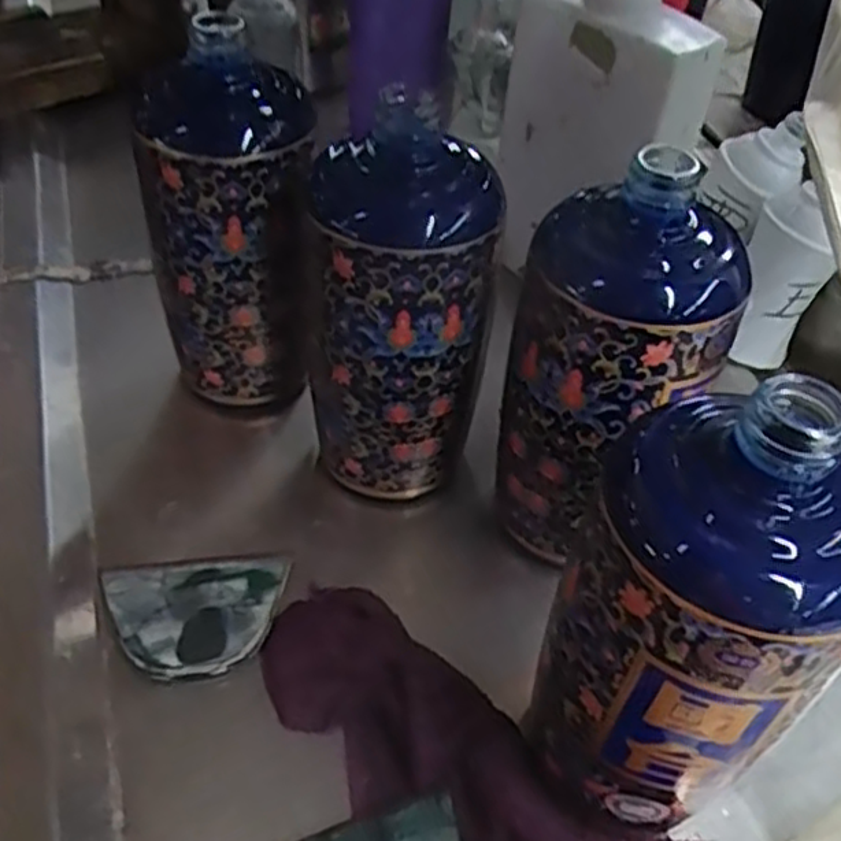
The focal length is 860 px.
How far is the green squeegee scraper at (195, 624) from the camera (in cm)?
36.9
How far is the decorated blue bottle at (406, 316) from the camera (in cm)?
38.0
